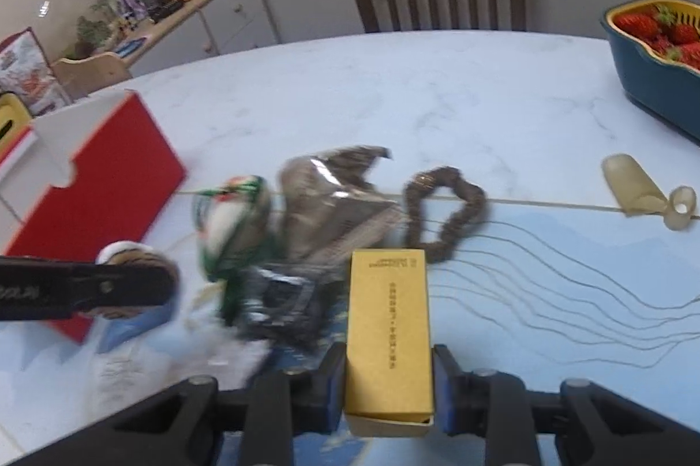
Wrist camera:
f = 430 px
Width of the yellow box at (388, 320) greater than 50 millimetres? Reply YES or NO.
NO
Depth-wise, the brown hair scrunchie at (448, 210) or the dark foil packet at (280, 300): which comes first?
dark foil packet
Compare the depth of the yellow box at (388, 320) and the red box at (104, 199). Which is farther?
red box
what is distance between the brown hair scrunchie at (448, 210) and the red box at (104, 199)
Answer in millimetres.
285
